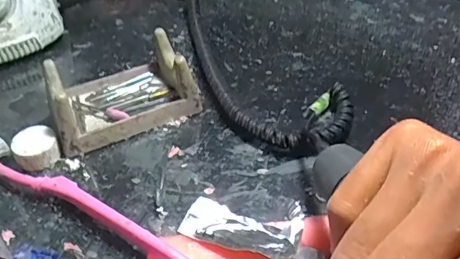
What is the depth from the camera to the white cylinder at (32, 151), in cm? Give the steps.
Opposite edges: (10, 148), (59, 148)
Actual span across the line of sight: about 3.2 cm
Span in the image = 59 - 10 = 49 px
Focal length: about 460 px
Depth = focal length * actual span / span in the image = 460 * 3.2 / 49 = 30.0 cm
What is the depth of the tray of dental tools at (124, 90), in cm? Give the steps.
Opposite edges: (50, 111), (190, 69)
Actual span across the line of sight: about 10.4 cm
Span in the image = sqrt((190 - 50)^2 + (111 - 69)^2) = 146 px
Depth = focal length * actual span / span in the image = 460 * 10.4 / 146 = 32.8 cm
